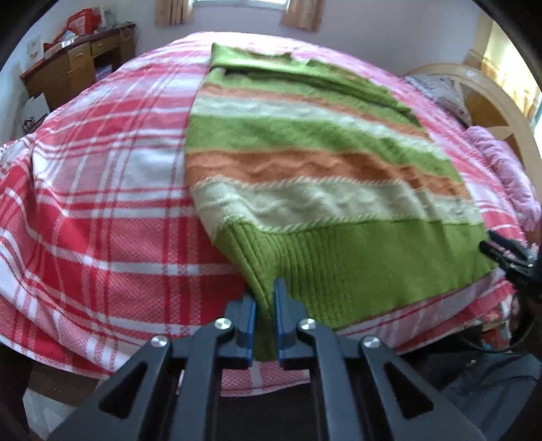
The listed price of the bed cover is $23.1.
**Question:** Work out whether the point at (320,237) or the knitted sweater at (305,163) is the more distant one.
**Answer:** The knitted sweater at (305,163)

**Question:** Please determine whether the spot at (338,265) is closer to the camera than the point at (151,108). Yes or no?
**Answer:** Yes

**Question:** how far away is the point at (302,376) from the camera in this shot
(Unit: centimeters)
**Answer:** 12.2 centimeters

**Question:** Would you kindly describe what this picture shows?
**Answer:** A black gripper is at the edge of a striped cloth item spread out on a bed with a red and white cover, with furniture and curtains in the background.

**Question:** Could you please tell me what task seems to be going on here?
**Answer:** Handling a cloth item on a bed

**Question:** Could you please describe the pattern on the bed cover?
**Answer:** It has a plaid pattern of crossing red, pink and white bands.

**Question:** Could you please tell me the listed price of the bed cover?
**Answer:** $23.1

